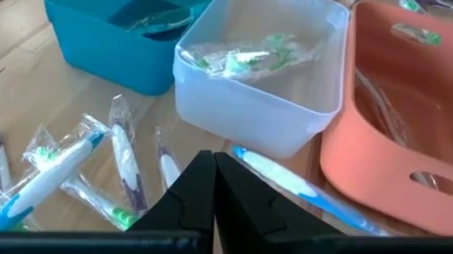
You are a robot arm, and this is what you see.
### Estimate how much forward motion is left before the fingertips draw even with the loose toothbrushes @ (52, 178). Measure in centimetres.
6.9 cm

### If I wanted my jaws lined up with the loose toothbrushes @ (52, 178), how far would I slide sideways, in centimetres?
left by 8.8 cm

